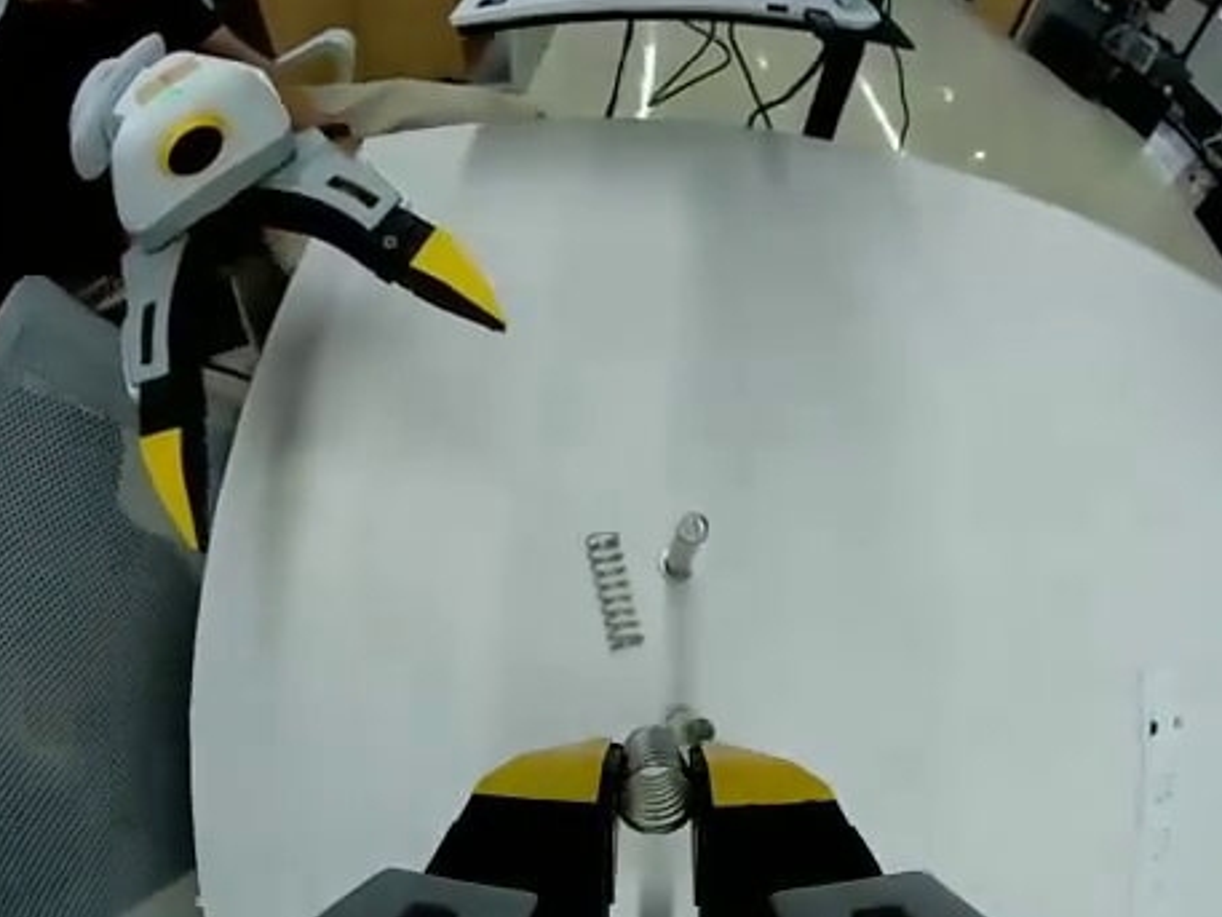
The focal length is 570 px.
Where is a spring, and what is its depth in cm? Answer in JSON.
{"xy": [608, 568], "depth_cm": 26.1}
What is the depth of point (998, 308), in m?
0.34
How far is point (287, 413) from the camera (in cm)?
28.1
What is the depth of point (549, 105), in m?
1.56
